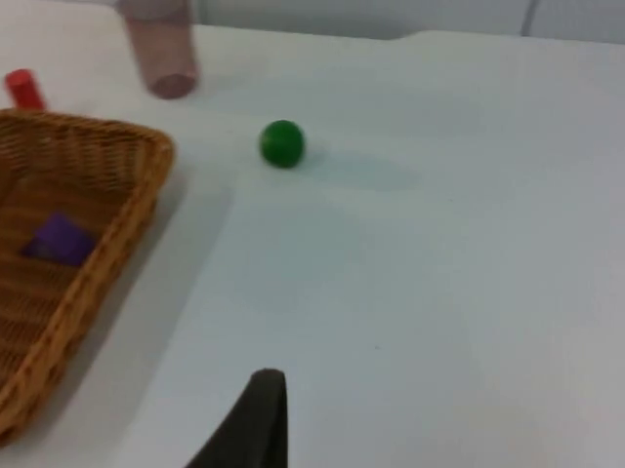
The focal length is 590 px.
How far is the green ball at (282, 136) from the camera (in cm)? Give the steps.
True size ≈ 4.4 cm
Edges: (282, 120), (282, 167)
Apparent size = 167 − 120 = 47 px
Distance from the camera = focal length × true size ÷ apparent size = 590 × 4.4 ÷ 47 = 55.2 cm
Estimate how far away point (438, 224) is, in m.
0.53
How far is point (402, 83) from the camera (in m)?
0.68
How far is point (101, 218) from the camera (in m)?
0.54
